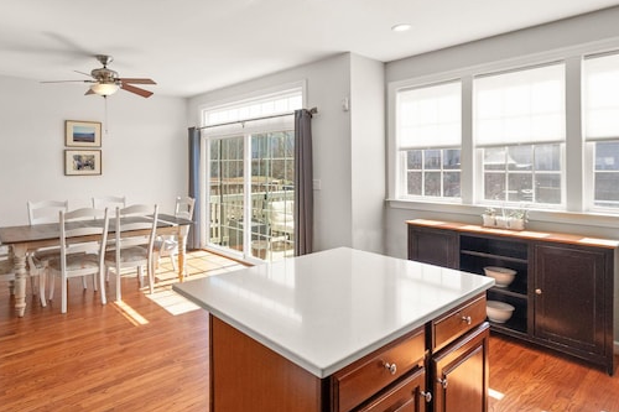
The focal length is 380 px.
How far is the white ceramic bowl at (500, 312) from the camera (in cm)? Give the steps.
Edge pixels: (486, 310), (514, 310)
Real size ≈ 24.2 cm
Size in pixels = 514 − 486 = 28 px
Distance = focal length × real size ÷ size in pixels = 380 × 24.2 ÷ 28 = 328.4 cm
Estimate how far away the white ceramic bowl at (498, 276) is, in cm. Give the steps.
Edge pixels: (483, 270), (515, 276)
Real size ≈ 27.8 cm
Size in pixels = √((515 − 483)² + (276 − 270)²) = 33 px
Distance = focal length × real size ÷ size in pixels = 380 × 27.8 ÷ 33 = 320.1 cm
